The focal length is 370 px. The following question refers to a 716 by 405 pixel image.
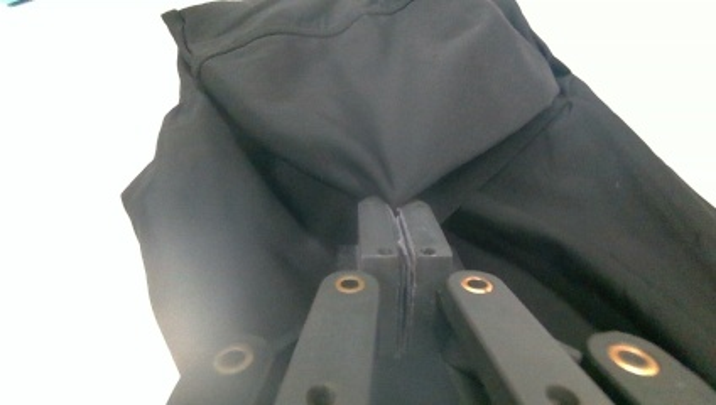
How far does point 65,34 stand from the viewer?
242mm

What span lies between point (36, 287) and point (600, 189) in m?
0.245

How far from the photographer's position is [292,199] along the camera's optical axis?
17.0 cm

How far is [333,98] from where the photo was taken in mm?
167

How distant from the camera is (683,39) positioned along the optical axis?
197 mm

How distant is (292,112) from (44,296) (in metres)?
0.126

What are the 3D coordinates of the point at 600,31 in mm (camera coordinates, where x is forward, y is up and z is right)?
(205, 96, 137)

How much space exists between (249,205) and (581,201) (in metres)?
0.149

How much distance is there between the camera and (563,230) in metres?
0.154

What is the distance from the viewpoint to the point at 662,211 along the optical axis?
153 millimetres

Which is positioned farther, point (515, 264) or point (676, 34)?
point (676, 34)

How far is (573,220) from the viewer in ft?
0.523

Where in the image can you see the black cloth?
[363,93]

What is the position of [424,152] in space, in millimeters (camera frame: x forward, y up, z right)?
(159, 21, 29)

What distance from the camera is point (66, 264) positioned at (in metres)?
0.153

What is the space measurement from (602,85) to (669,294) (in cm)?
10.7

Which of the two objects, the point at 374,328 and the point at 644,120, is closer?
the point at 374,328
